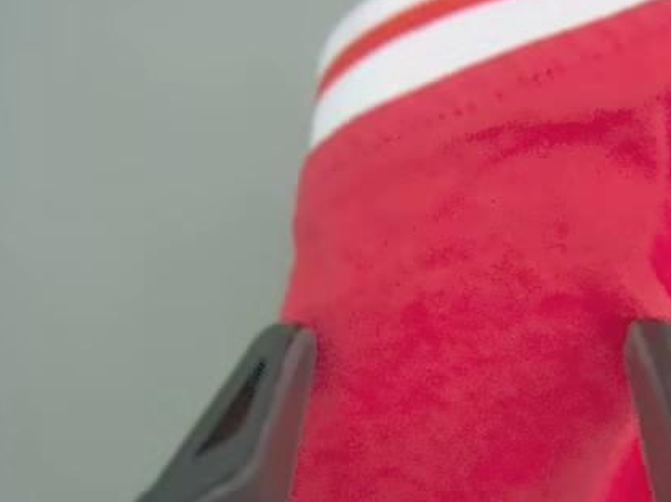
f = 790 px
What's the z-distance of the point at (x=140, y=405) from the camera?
27.1cm
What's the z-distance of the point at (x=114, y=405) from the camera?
27.0cm
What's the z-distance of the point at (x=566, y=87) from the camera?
10.4cm
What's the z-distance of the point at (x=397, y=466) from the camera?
11.0cm
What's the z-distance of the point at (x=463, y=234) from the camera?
10.6cm
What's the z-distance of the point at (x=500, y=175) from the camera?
10.6cm
